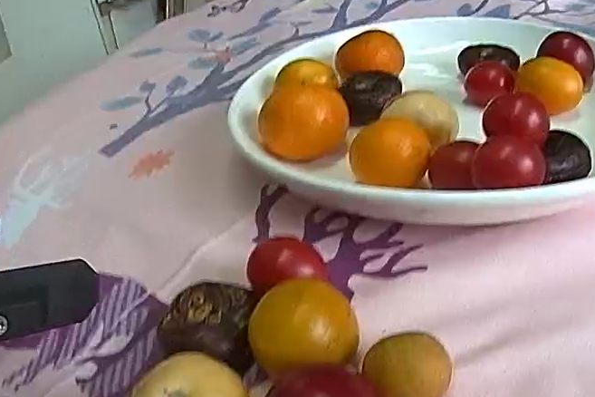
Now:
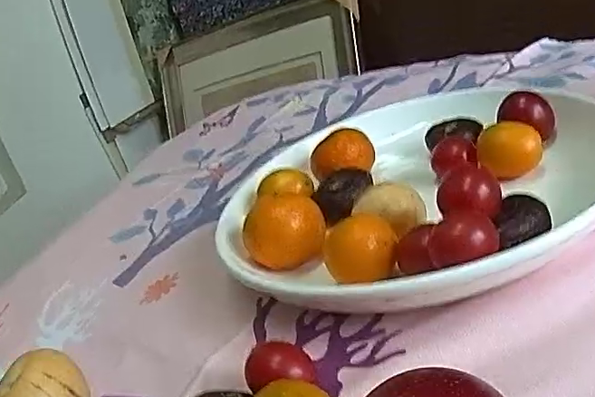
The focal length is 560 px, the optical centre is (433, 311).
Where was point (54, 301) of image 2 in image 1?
[33, 164]
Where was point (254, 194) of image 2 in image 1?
[272, 80]
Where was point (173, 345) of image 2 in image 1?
[163, 225]
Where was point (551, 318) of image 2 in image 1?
[580, 263]
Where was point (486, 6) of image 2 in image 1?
out of view
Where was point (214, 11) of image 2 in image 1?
out of view
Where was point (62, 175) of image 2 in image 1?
[51, 42]
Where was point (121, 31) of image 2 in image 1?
out of view
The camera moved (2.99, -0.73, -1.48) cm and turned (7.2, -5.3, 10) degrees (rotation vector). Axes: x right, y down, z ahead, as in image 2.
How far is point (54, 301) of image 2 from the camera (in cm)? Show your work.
In image 1: (33, 164)
Lens distortion: too large to triangulate
Depth by eye ≈ 38.3 cm
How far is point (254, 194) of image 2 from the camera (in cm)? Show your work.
In image 1: (272, 80)
Lens distortion: too large to triangulate
Depth by eye ≈ 35.9 cm
